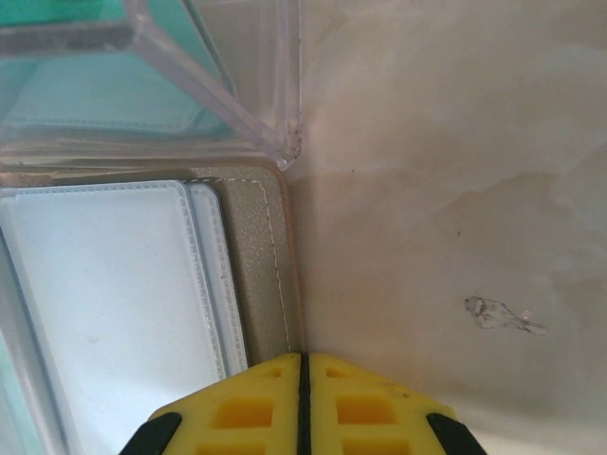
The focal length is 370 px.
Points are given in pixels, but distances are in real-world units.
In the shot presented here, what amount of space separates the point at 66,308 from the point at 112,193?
0.121 feet

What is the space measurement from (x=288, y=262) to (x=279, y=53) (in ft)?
0.142

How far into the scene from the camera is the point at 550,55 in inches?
2.49

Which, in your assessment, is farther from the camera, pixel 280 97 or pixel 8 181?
pixel 8 181

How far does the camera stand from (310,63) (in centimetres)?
7.3

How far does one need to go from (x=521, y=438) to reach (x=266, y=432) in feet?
0.209

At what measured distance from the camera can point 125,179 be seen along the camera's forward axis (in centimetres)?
9.0

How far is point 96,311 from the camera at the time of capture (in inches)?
3.77

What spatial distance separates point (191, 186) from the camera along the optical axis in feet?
0.264

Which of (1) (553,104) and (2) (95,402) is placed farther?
(2) (95,402)

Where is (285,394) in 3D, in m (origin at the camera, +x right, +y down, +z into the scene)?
(-0.003, 0.031, 0.070)

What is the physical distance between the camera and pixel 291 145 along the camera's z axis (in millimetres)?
78

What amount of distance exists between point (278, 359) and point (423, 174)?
0.051 m

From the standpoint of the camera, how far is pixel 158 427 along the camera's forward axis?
0.060 meters

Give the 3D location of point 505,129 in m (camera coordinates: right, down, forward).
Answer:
(0.037, -0.019, 0.068)

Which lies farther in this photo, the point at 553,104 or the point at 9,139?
the point at 9,139

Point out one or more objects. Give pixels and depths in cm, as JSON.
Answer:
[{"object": "small scuff", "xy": [503, 315], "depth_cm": 7.8}]

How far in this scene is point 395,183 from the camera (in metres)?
0.076
